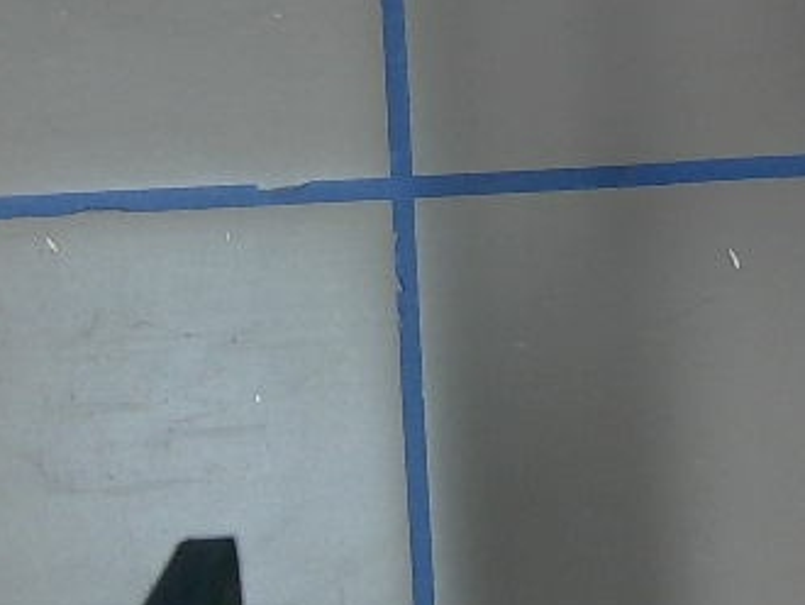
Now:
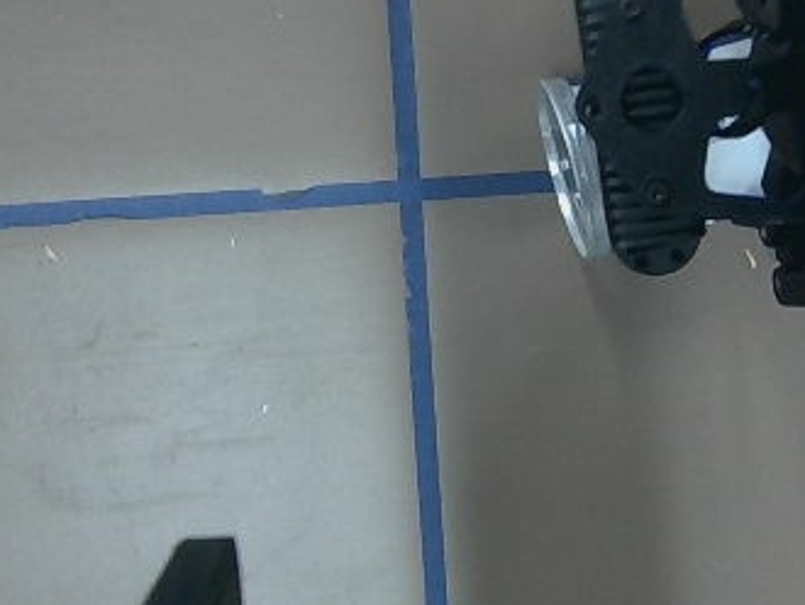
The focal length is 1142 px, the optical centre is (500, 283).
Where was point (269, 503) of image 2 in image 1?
[261, 491]
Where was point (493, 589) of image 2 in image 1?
[479, 578]
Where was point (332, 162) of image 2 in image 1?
[327, 158]
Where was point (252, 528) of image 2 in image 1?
[245, 514]
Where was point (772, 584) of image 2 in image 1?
[752, 578]
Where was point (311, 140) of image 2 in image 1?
[306, 137]
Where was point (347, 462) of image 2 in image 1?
[337, 452]
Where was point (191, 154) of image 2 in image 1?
[189, 149]
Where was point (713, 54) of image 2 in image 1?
moved
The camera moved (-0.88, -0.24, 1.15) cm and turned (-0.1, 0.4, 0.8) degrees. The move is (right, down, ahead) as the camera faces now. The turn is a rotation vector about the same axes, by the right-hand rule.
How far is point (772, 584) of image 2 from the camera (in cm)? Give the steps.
In image 1: (752, 578)
Lens distortion: small
Without the rotation = (752, 578) rotated by (0.1, -0.4, -0.8) degrees = (748, 572)
Disparity in x = 748 - 772 = -24 px
Pixels from centre = 748 - 500 = 248 px
Depth = (focal length * move right - pixels from centre * move ahead) / disparity = (1142 * (-0.88) - 248 * 1.15) / (-24) = (-1004.96 - 285.2) / (-24) = -1290.16 / (-24) = 53.8 cm
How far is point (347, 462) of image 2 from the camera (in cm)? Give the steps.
In image 1: (337, 452)
Lens distortion: small
Without the rotation = (337, 452) rotated by (0.1, -0.4, -0.8) degrees = (331, 452)
Disparity in x = 331 - 347 = -16 px
Pixels from centre = 331 - 500 = -169 px
Depth = (focal length * move right - pixels from centre * move ahead) / disparity = (1142 * (-0.88) - (-169) * 1.15) / (-16) = (-1004.96 - (-194.35)) / (-16) = -810.61 / (-16) = 50.7 cm
